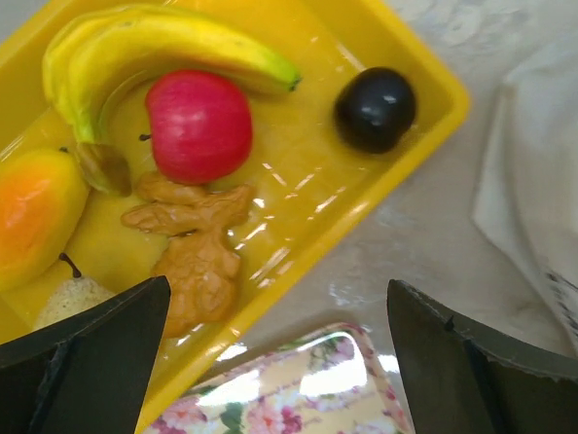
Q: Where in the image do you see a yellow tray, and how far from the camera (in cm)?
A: (x=436, y=86), 26 cm
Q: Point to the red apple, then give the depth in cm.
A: (x=198, y=125), 24 cm
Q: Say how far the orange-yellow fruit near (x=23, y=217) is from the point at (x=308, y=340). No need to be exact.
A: I get 22 cm.
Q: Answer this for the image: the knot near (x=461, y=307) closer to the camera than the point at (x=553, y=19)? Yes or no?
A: I can't tell, because I don't see any knot.
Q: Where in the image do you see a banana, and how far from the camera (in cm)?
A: (x=174, y=43), 25 cm
